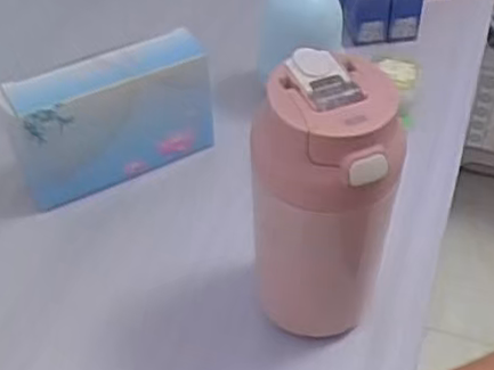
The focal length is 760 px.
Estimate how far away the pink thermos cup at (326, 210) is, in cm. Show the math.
Opposite edges: (343, 53), (295, 334)
True span ≈ 16.2 cm
Span in the image = sqrt((343 - 295)^2 + (334 - 53)^2) = 285 px
Depth = focal length * true span / span in the image = 760 * 16.2 / 285 = 43.2 cm
